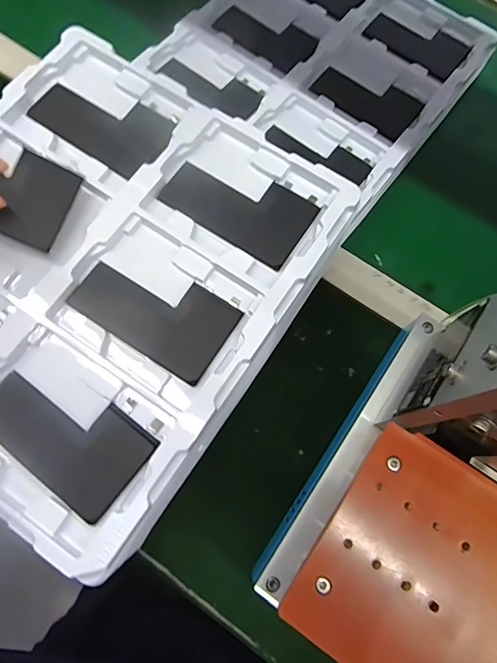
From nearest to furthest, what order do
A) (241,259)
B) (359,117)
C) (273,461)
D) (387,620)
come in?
(387,620), (241,259), (273,461), (359,117)

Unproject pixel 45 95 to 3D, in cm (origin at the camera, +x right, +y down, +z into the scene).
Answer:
(-16.3, -19.0, 35.5)

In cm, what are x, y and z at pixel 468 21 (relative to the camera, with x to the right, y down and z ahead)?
(24.4, -34.4, 49.0)

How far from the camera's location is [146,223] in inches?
12.72

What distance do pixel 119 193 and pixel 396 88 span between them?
33.0 cm

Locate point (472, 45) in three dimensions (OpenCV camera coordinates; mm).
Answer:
(244, -312, 481)

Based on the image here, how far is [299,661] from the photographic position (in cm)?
34.5

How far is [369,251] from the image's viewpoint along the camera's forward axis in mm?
451

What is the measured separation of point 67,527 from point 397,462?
20.7 centimetres

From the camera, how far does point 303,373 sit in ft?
1.35

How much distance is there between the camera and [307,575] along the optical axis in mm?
267

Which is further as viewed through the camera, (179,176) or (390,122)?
(390,122)

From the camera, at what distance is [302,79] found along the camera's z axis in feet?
1.50

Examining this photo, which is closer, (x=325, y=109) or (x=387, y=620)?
(x=387, y=620)

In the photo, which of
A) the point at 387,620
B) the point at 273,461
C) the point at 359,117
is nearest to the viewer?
the point at 387,620

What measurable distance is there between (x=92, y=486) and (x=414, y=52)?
0.53 meters

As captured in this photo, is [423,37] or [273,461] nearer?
[273,461]

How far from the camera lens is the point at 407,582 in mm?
262

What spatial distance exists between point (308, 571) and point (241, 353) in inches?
5.48

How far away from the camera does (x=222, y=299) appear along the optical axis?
0.31 meters

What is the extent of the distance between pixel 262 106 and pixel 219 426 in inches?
12.52

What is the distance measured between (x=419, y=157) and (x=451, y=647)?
44.5cm

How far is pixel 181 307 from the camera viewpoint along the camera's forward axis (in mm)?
307
